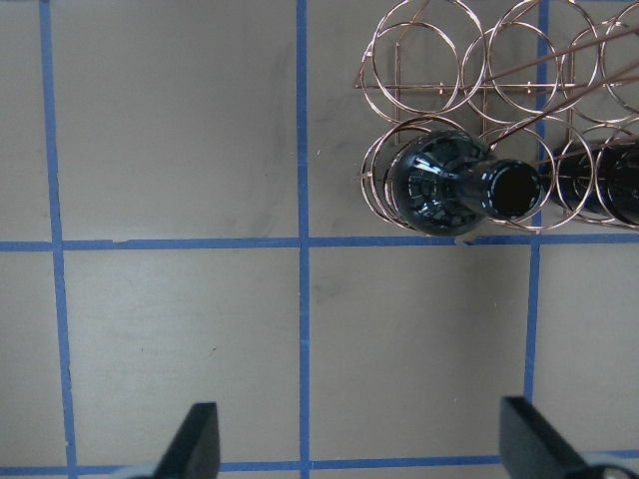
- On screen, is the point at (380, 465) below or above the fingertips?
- Below.
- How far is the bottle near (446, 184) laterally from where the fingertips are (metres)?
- Right: 0.063 metres.
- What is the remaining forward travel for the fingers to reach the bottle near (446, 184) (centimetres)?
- About 12.6 centimetres.
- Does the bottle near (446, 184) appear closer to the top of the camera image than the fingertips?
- Yes.
